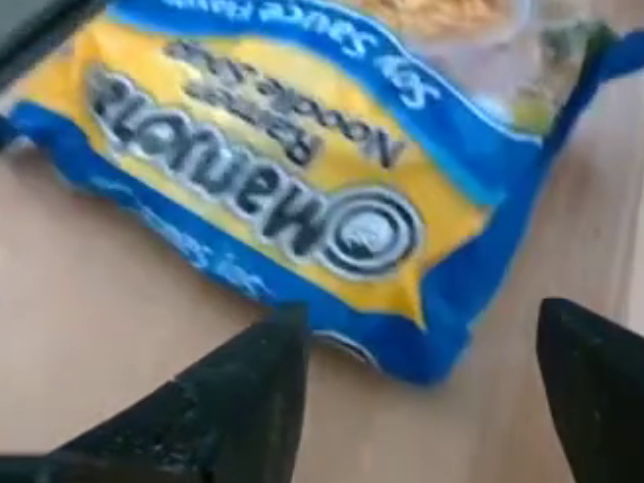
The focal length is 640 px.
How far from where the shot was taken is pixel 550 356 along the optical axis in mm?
99

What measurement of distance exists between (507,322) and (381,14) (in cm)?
8.2

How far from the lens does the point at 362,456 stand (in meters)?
0.120

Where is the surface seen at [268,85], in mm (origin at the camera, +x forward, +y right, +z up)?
(147, -12, 36)

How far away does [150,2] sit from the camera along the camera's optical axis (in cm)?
16.6

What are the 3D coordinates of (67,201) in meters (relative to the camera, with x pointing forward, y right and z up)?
(0.162, -0.063, 0.010)

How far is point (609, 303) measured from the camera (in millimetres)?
140

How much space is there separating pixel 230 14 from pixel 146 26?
21 mm

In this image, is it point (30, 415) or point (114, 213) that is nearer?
point (30, 415)

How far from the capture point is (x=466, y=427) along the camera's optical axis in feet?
0.403

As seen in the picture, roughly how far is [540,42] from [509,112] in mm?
27

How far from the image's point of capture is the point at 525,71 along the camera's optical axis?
146 mm

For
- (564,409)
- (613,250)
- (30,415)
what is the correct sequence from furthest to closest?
1. (613,250)
2. (30,415)
3. (564,409)

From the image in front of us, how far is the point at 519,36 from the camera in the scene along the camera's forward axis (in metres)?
0.153

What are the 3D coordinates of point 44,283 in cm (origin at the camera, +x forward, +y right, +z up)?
(14.7, -6.2, -0.9)

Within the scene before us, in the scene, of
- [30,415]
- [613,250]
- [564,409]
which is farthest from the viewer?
[613,250]

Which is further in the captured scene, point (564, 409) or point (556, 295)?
point (556, 295)

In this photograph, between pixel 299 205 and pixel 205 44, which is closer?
pixel 299 205

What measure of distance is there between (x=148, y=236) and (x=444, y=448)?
0.275 ft

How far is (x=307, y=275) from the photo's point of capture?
0.421 ft

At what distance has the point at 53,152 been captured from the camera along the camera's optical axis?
0.153 m

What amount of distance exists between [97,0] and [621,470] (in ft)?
0.714

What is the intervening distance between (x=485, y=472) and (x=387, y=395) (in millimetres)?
23
